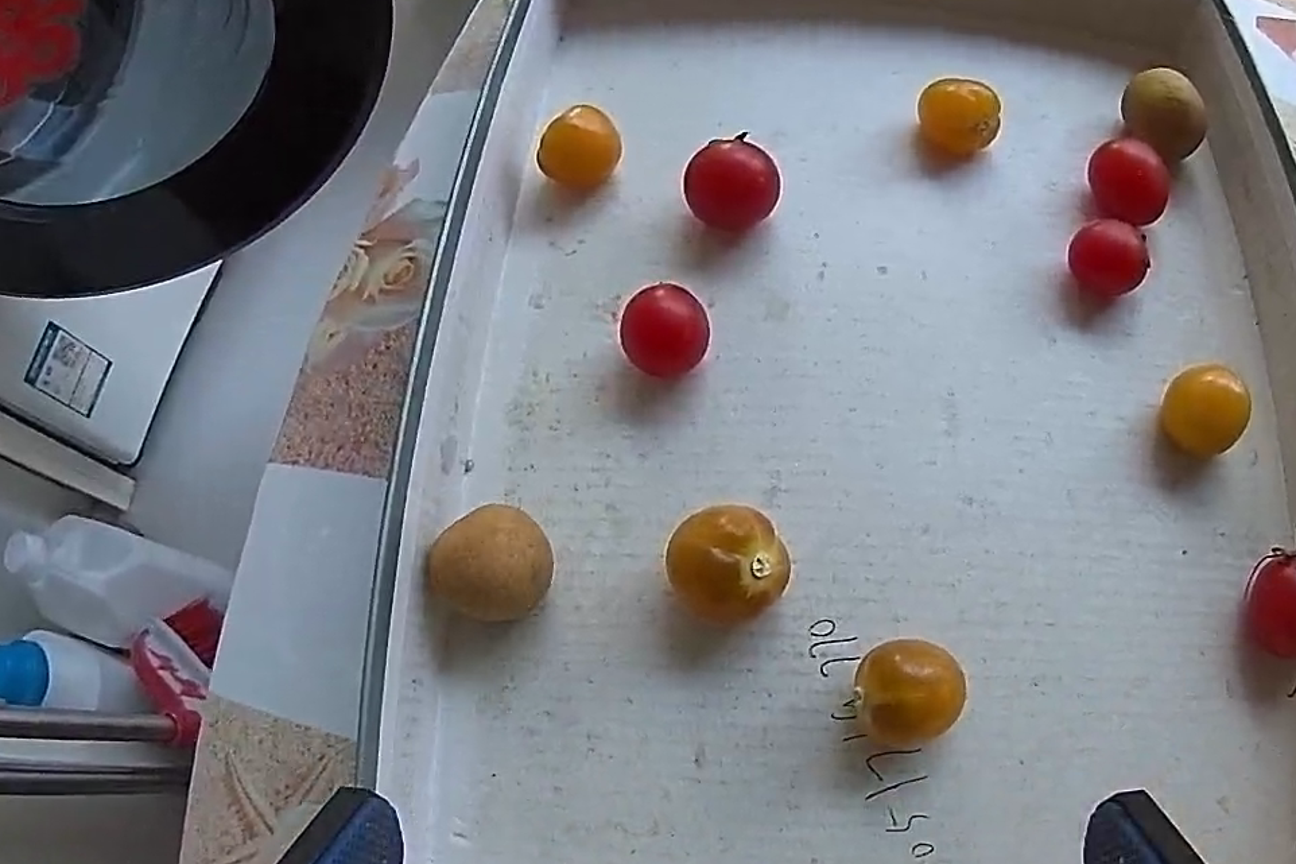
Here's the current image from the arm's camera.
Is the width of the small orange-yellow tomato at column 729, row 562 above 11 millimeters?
yes
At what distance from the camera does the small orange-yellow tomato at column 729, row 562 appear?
That's 156 millimeters.
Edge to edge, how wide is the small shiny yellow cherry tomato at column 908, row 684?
My estimate is 21 millimeters.
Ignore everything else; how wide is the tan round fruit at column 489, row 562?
Looks like 24 millimeters.
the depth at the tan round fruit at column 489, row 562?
157 millimeters, roughly.
